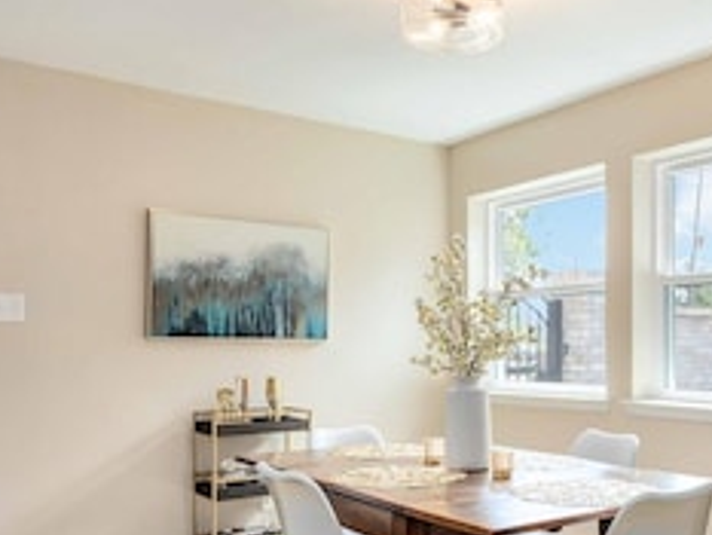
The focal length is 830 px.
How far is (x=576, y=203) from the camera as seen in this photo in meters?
4.55

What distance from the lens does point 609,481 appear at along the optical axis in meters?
2.34

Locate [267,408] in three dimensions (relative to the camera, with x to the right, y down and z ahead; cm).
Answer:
(-43, 76, 456)

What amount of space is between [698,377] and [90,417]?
113 inches

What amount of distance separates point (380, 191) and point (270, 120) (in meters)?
0.73

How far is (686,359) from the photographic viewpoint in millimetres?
3738

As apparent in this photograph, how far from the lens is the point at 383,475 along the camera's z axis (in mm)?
2520

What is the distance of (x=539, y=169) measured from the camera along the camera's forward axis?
14.9 feet

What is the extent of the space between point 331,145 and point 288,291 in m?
0.88

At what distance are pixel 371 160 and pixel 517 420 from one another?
5.72 ft

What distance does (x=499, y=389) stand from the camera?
186 inches

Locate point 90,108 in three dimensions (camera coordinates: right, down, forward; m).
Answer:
(-1.17, -0.70, 4.37)

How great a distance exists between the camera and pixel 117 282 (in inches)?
171

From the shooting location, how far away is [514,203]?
5036mm

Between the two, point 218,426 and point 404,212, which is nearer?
point 218,426

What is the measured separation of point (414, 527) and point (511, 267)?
317 cm

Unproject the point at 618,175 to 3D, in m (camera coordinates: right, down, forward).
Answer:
(1.30, -0.45, 3.98)

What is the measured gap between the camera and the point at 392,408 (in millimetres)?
4970

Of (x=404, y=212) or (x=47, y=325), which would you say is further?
(x=404, y=212)

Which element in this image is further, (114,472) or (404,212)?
(404,212)

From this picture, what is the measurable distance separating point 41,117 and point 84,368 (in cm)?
115
